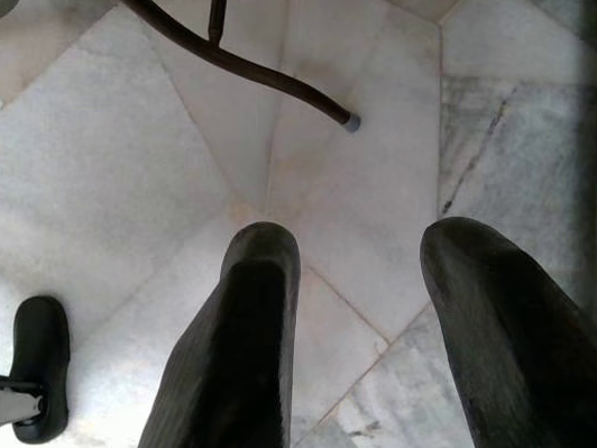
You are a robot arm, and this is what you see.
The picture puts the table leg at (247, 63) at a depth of 549 millimetres.
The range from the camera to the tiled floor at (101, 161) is 642 millimetres.
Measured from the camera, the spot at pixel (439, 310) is 96 millimetres away.
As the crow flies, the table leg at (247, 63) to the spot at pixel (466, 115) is 350 millimetres.
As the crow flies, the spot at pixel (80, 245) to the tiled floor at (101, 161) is 122 millimetres.
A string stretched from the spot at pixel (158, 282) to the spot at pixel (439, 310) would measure 586 millimetres.
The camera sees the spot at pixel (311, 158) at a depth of 666 millimetres.
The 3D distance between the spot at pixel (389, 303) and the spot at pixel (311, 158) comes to 239 millimetres.
